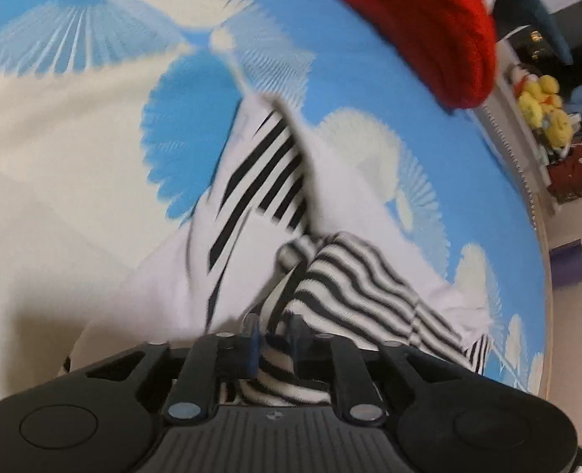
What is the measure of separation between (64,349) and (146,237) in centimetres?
8.4

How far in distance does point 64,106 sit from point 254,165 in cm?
14.9

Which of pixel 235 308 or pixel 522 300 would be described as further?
pixel 522 300

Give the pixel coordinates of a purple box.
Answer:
[568,264]

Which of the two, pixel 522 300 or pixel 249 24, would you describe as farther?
pixel 522 300

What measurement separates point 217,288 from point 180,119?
0.420 feet

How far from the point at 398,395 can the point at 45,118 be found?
23.9 cm

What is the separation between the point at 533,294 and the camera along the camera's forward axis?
0.74m

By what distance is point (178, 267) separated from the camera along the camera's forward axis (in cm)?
18.1

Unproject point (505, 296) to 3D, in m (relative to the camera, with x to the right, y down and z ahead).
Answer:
(0.476, 0.127, 0.550)

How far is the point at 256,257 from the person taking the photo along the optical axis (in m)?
0.21

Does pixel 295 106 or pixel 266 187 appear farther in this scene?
pixel 295 106

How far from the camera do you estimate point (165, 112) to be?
0.664 feet

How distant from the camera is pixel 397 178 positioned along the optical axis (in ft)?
1.21

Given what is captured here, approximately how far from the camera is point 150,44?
8.13 inches

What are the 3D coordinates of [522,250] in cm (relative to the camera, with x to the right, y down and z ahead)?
(70.7, 3.5, 74.2)

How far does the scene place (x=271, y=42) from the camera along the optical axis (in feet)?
0.98

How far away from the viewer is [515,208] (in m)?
0.79

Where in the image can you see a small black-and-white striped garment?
(353,276)
